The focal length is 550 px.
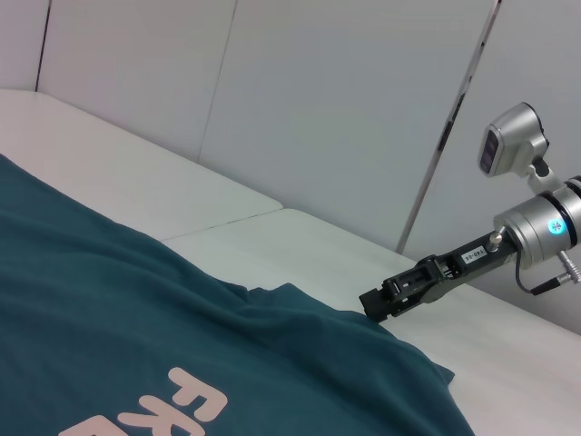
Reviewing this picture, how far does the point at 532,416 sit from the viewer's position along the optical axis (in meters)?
0.507

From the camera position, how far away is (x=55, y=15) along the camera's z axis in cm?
106.0

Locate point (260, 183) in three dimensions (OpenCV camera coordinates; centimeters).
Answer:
(-4.0, -6.5, 94.3)

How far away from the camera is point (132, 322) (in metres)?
0.442

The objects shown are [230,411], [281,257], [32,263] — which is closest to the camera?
[230,411]

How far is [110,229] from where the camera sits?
1.922ft

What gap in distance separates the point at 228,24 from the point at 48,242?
539 millimetres

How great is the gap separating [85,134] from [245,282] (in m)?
0.497

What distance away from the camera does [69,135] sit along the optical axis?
35.23 inches

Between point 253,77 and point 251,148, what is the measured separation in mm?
116

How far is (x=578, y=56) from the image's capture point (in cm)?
71.9

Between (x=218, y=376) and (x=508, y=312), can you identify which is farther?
(x=508, y=312)

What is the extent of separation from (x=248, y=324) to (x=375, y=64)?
0.501 meters

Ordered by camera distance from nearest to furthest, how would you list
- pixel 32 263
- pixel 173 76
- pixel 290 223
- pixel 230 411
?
pixel 230 411
pixel 32 263
pixel 290 223
pixel 173 76

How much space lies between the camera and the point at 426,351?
566 millimetres

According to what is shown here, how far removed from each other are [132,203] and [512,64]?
1.755ft

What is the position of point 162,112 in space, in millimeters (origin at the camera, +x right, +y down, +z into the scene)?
(-222, -198, 1004)

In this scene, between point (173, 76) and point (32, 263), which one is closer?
point (32, 263)

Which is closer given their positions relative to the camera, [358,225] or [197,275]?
[197,275]

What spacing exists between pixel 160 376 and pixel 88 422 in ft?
0.221

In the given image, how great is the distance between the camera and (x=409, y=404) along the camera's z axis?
0.426m

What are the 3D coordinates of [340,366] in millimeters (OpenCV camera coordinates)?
(47, 120, 460)

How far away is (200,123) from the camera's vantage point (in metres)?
0.974
